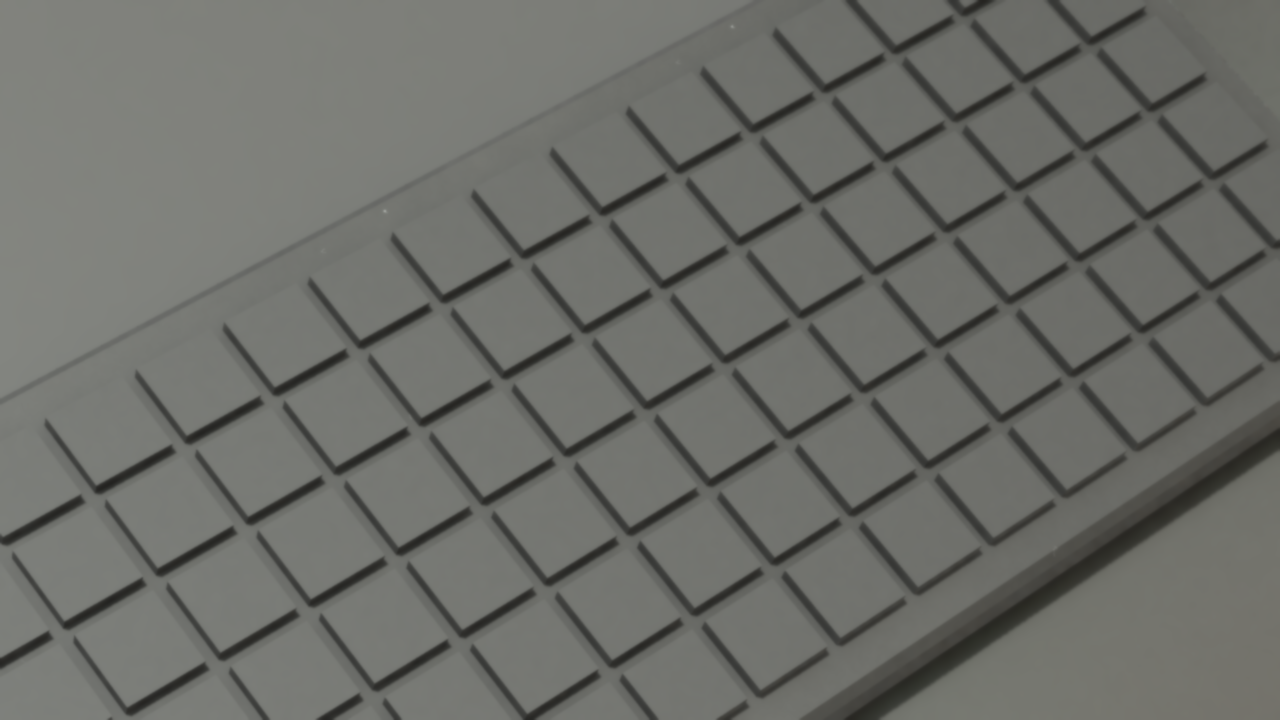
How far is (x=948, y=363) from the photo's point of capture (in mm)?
639

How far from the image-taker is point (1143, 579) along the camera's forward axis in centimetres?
64.0

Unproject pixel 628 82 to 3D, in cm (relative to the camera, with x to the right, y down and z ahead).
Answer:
(-0.2, -5.4, 65.7)

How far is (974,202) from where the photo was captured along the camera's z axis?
656mm

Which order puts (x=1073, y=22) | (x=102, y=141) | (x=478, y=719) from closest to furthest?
(x=478, y=719) → (x=102, y=141) → (x=1073, y=22)

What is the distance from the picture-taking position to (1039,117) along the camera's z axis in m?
0.670

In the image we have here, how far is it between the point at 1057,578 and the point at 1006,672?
0.024 metres

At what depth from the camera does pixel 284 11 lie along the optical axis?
0.666m

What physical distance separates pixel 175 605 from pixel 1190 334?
20.5cm

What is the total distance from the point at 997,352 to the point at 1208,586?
0.199 ft

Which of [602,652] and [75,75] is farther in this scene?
[75,75]

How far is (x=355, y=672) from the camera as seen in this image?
58.0cm

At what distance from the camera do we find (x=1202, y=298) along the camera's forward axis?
0.659m

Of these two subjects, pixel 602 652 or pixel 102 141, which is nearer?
pixel 602 652

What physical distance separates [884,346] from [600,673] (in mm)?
90

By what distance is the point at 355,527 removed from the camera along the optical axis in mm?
591

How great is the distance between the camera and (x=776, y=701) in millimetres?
594

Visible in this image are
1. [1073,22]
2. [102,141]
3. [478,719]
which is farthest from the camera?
[1073,22]

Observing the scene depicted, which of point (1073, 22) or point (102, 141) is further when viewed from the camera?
point (1073, 22)

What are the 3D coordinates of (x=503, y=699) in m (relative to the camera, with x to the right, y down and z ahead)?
(-0.024, 0.059, 0.583)

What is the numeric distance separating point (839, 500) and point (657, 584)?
0.040 metres

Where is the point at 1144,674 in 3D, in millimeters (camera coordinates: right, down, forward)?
(95, 59, 630)

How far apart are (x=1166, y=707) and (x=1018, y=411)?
2.44 inches
